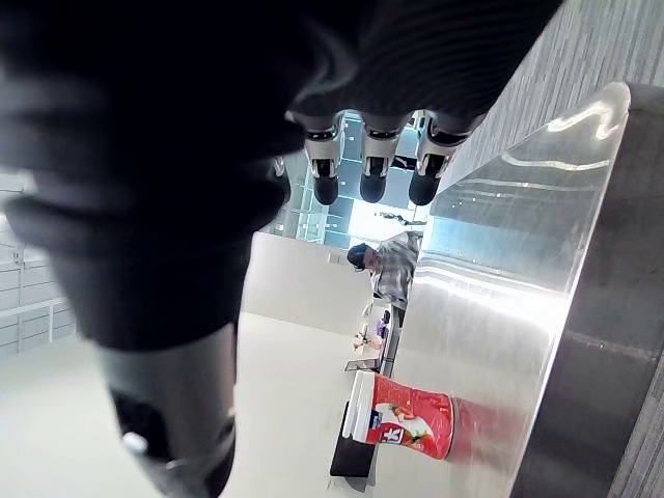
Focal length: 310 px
Input: The surface at (349, 61) and the surface at (609, 341): which one is nearer to the camera?
Output: The surface at (349, 61)
Input: Which is at less depth: the surface at (532, 277) or the surface at (598, 93)?
Output: The surface at (598, 93)
Input: What distance separates the surface at (598, 93) from the surface at (501, 464)? No need to be exact.
Output: 20 cm
